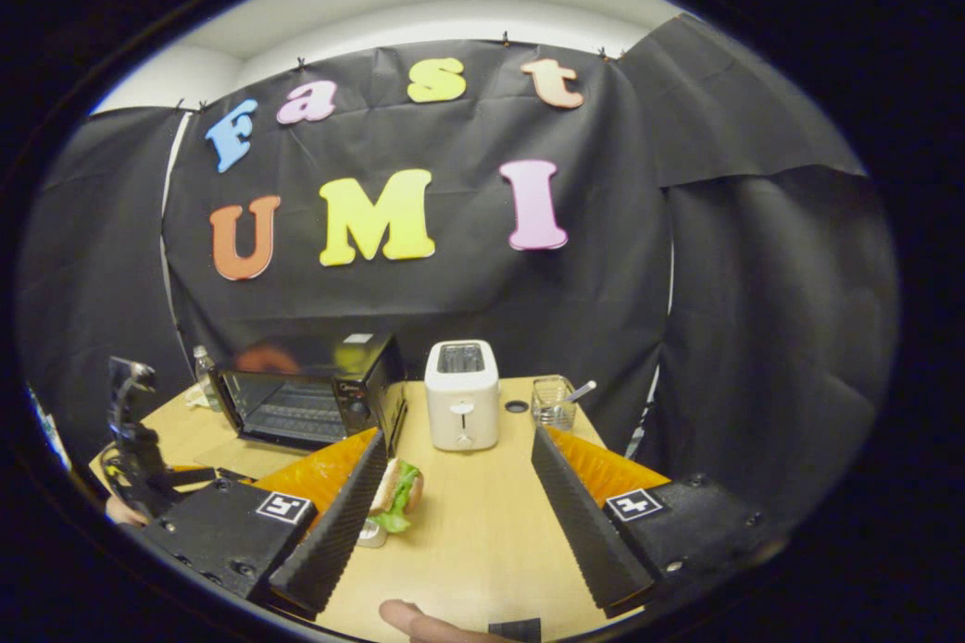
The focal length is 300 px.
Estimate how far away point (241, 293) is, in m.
0.809
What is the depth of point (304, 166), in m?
0.758
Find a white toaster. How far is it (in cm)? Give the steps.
Pixel: (463, 368)
Opposite edges: (426, 395), (498, 395)
Size in pixels = 498 - 426 = 72 px
Actual size ~ 11.7 cm
Distance from the camera = focal length * actual size / size in pixels = 300 * 11.7 / 72 = 48.8 cm
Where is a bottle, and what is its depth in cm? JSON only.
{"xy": [204, 362], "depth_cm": 47.1}
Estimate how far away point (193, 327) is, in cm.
76.1
